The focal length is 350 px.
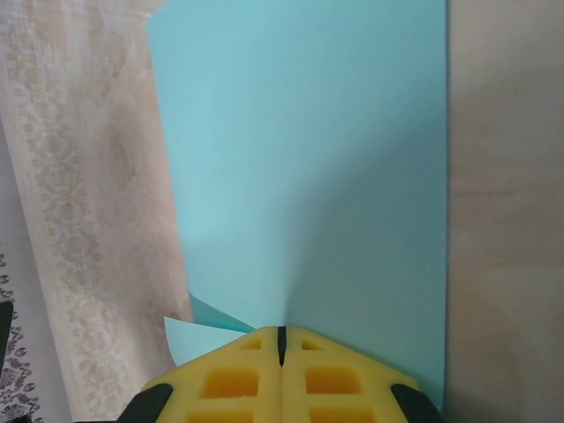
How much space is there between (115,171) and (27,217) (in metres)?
0.420

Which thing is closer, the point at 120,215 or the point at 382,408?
the point at 382,408

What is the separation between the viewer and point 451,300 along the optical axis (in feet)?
0.200

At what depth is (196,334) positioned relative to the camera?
14.0 cm

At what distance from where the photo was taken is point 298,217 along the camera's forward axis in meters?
0.085

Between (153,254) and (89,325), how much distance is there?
20.0cm

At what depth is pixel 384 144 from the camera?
0.065 m

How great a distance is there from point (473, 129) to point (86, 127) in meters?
0.210

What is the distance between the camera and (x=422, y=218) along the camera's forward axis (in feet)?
0.203

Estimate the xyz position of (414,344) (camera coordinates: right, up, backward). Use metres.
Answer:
(0.026, -0.025, -0.068)

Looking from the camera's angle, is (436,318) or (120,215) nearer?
(436,318)

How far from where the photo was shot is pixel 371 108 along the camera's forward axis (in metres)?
0.066

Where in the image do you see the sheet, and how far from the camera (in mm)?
(308, 159), 79 mm

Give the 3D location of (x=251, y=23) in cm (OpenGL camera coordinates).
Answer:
(-0.8, 4.7, -8.5)

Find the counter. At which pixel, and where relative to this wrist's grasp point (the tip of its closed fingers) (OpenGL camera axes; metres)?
(508, 175), offset (0.033, 0.041, 0.042)

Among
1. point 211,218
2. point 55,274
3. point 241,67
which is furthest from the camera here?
point 55,274

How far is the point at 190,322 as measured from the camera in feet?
0.473

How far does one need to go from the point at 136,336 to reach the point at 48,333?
0.480m

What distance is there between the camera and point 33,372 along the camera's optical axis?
0.547m
